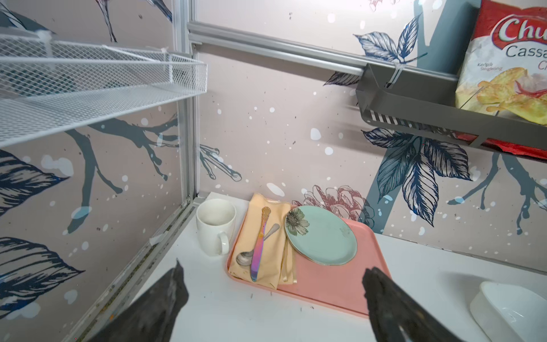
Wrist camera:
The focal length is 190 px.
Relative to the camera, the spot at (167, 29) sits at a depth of 16 inches.
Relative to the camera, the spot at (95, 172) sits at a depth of 12 inches.
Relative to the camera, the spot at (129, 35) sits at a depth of 13 inches.
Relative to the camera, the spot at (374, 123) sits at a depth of 14 inches.
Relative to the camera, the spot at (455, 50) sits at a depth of 16 inches.
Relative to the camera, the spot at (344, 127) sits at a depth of 20 inches.
